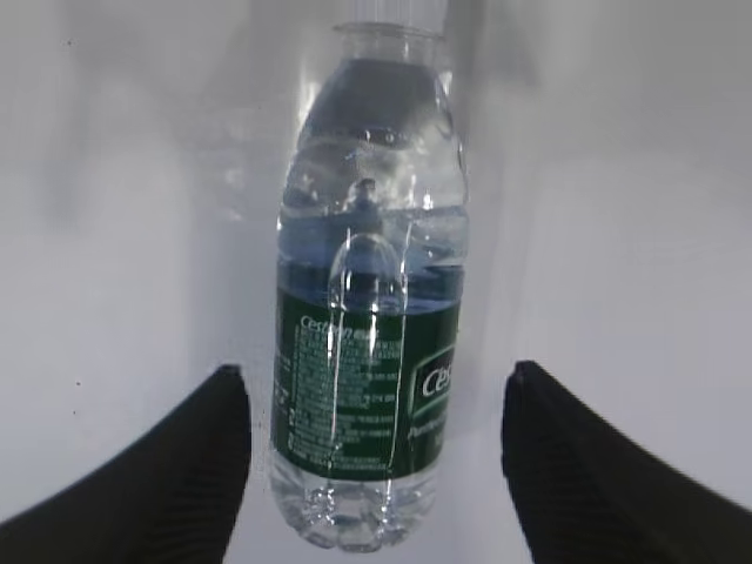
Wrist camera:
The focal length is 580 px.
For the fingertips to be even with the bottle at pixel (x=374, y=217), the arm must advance 5.1 centimeters.
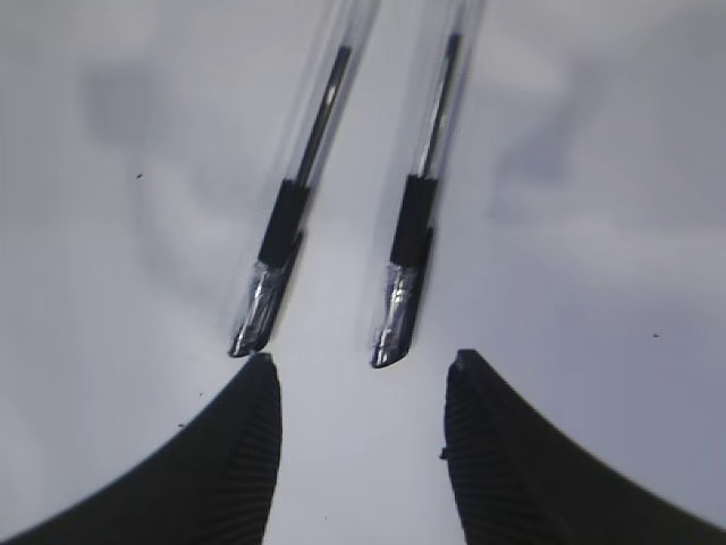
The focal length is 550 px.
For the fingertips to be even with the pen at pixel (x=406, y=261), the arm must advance 6.9 centimeters.
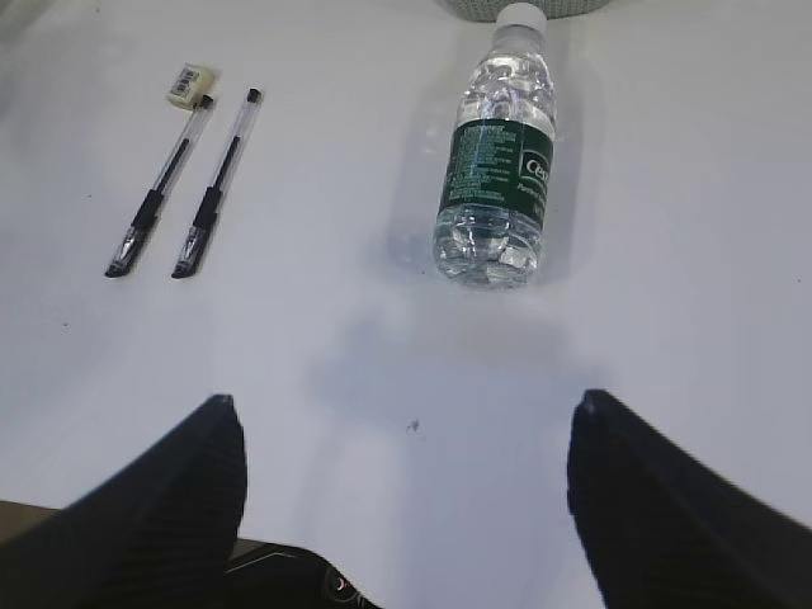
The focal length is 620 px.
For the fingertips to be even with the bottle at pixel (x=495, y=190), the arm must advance 22.3 centimeters.
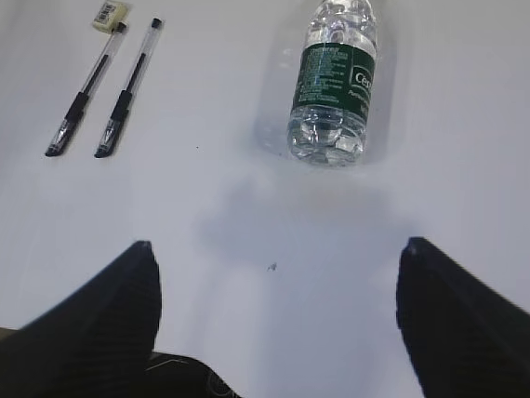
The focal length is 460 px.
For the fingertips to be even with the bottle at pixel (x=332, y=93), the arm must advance 22.4 centimeters.
